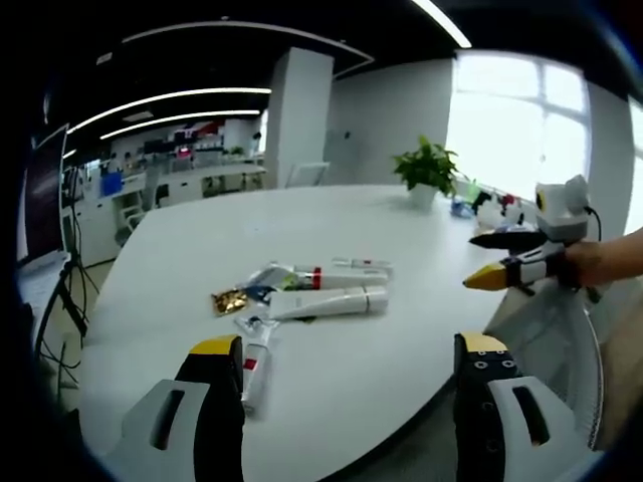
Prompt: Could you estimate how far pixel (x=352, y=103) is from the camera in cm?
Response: 286.8 cm.

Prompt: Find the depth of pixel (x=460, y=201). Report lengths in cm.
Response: 103.6 cm.

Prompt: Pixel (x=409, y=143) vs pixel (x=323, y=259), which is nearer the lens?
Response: Pixel (x=323, y=259).

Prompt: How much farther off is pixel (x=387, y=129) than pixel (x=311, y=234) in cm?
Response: 195.8 cm.

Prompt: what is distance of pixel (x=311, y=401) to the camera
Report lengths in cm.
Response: 19.2 cm.

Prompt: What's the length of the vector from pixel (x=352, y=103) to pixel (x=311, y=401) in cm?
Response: 365.5 cm.

